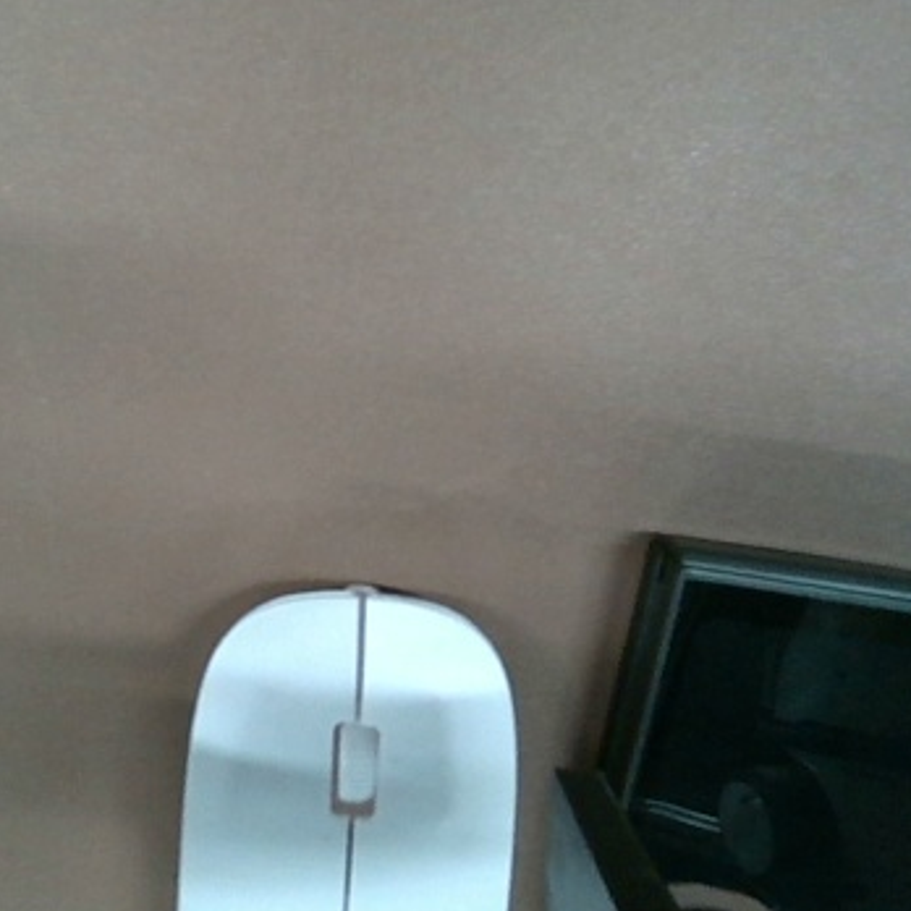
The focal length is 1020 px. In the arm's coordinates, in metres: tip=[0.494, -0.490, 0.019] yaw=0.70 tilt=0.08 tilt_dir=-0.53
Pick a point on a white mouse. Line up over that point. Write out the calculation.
White mouse: pixel (349, 857)
Going straight down, the gripper lands at: (259, 818)
Error right in the picture ~ 0.015 m
Error up in the picture ~ -0.007 m
Picture right, in the arm's axes = (cos(yaw), sin(yaw)) = (cos(0.70), sin(0.70)) = (0.765, 0.644)
Picture up, in the arm's axes = (-sin(yaw), cos(yaw)) = (-0.644, 0.765)
Move = error right * picture right + error up * picture up = 0.015 * (0.765, 0.644) + (-0.007) * (-0.644, 0.765) = (0.016, 0.004) m
Target = tip + move = (0.494, -0.490) + (0.016, 0.004) = (0.510, -0.486) m
Distance to move = sqrt(0.016**2 + 0.004**2) = 0.016 m
Already lined up (within 0.02 m)? 0.016 < 0.02, so yes
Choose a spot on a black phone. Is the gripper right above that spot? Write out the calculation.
Black phone: pixel (839, 731)
Going straight down, the gripper lands at: (259, 818)
Error right in the picture ~ 0.100 m
Error up in the picture ~ 0.009 m
Picture right, in the arm's axes = (cos(yaw), sin(yaw)) = (cos(0.70), sin(0.70)) = (0.765, 0.644)
Picture up, in the arm's axes = (-sin(yaw), cos(yaw)) = (-0.644, 0.765)
Move = error right * picture right + error up * picture up = 0.100 * (0.765, 0.644) + 0.009 * (-0.644, 0.765) = (0.071, 0.071) m
Target = tip + move = (0.494, -0.490) + (0.071, 0.071) = (0.565, -0.419) m
Distance to move = sqrt(0.071**2 + 0.071**2) = 0.100 m
Lined up (within 0.02 m)? 0.100 >= 0.02, so no
